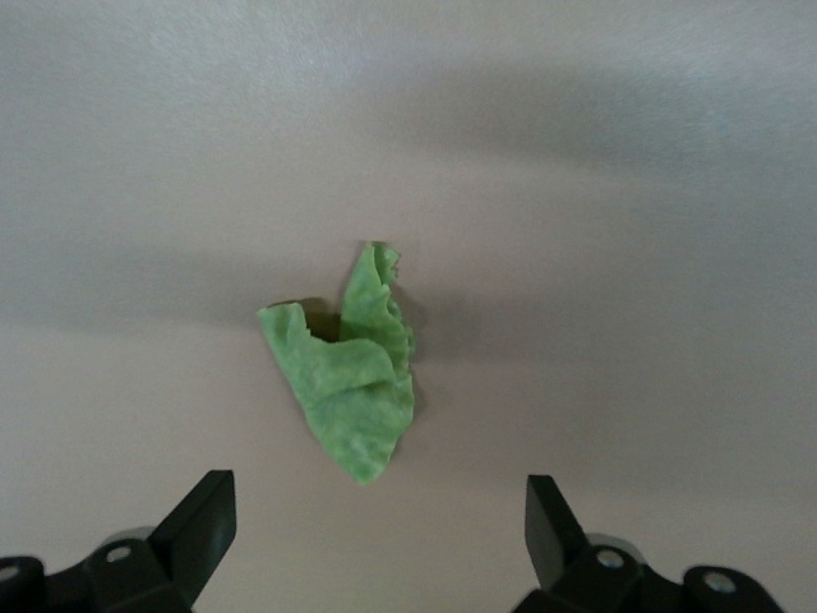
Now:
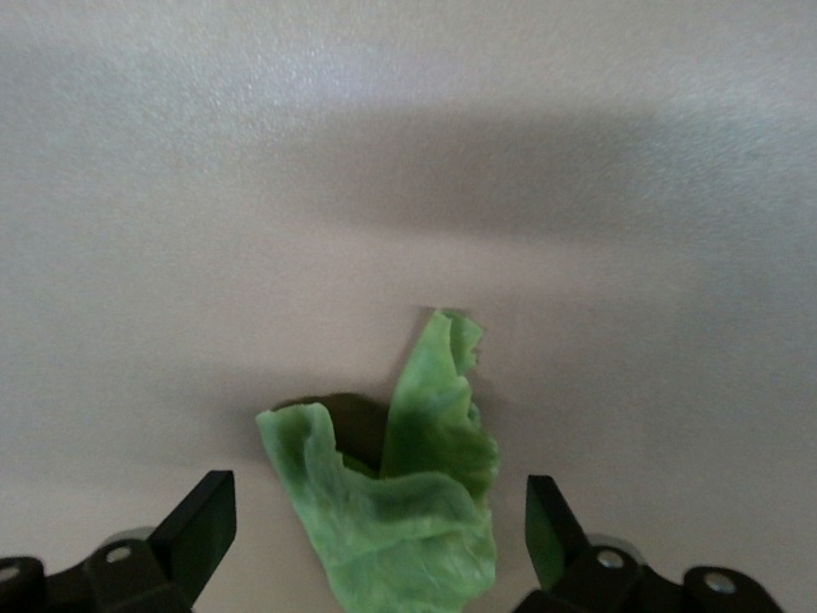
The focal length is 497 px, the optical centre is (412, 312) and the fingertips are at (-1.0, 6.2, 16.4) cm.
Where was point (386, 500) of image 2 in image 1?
[338, 359]
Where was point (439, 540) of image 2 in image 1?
[375, 390]
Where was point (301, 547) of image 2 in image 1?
[290, 398]
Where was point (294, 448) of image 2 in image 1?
[280, 330]
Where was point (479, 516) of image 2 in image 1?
[399, 374]
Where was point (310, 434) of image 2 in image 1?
[290, 321]
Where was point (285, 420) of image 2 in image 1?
[274, 313]
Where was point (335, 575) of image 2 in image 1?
[310, 414]
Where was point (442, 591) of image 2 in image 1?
[380, 427]
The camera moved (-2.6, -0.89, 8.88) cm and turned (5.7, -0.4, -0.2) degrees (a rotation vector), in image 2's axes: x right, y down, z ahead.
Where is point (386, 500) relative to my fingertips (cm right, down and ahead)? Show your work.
Match in image 1: (338, 359)
Lens distortion: small
Without the rotation = (338, 359) rotated by (-5.7, 0.4, 0.2) degrees = (340, 409)
Disparity in y = 409 - 500 = -91 px
Pixels from centre = 409 - 312 = 97 px
Depth = (focal length × move down - pixels from centre × move ahead) / disparity = (497 × (-0.89) - 97 × 8.88) / (-91) = (-442.33 - 861.36) / (-91) = -1303.69 / (-91) = 14.3 cm
Right of the camera = (x - centre x) × depth / focal length = (386 - 412) × 14.3 / 497 = -0.7 cm
Down from the camera = (y - centre y) × depth / focal length = (500 - 312) × 14.3 / 497 = 5.4 cm
From the fingertips = (right, down, depth) - fingertips = (-0.7, 5.4, 14.3) - (-1.0, 6.2, 16.4) = (0.3, -0.8, -2.1) cm
If I closed now, would that point be between the fingertips? yes
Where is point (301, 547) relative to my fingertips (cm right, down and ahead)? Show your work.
Match in image 1: (290, 398)
Lens distortion: small
Without the rotation = (290, 398) rotated by (-5.7, 0.4, 0.2) degrees = (291, 449)
Disparity in y = 449 - 547 = -98 px
Pixels from centre = 449 - 312 = 137 px
Depth = (focal length × move down - pixels from centre × move ahead) / disparity = (497 × (-0.89) - 137 × 8.88) / (-98) = (-442.33 - 1216.56) / (-98) = -1658.89 / (-98) = 16.9 cm
Right of the camera = (x - centre x) × depth / focal length = (301 - 412) × 16.9 / 497 = -3.8 cm
Down from the camera = (y - centre y) × depth / focal length = (547 - 312) × 16.9 / 497 = 8.0 cm
From the fingertips = (right, down, depth) - fingertips = (-3.8, 8.0, 16.9) - (-1.0, 6.2, 16.4) = (-2.8, 1.8, 0.5) cm
If I closed now, would that point be between the fingertips? no
